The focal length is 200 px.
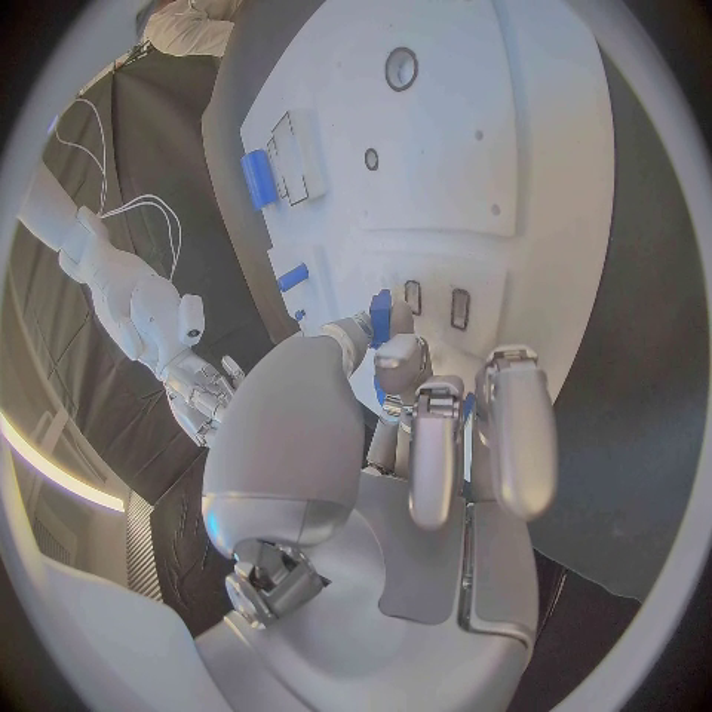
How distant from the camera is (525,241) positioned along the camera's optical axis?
0.249ft

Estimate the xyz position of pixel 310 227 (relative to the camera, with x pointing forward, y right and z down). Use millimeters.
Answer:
(201, -53, -113)

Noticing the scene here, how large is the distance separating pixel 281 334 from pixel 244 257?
19.7 centimetres

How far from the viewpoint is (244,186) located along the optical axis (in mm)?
288

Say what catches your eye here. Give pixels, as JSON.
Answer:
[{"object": "small blue peg", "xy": [380, 315]}]

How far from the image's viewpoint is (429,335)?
5.93 inches

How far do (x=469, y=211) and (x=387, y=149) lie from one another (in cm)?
5.9

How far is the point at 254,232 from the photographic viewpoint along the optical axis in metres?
0.336

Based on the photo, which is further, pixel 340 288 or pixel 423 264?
pixel 340 288

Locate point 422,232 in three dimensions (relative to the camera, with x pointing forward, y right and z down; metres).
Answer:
(0.118, 0.040, -0.065)

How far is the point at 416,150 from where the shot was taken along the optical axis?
89 millimetres

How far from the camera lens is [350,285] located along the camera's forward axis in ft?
0.648

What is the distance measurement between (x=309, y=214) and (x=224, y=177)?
1.219 feet

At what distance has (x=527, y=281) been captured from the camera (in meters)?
0.084

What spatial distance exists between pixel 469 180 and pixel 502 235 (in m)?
0.028

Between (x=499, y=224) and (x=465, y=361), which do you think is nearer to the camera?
(x=499, y=224)

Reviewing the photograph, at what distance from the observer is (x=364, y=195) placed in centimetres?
13.0

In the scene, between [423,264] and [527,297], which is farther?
[423,264]
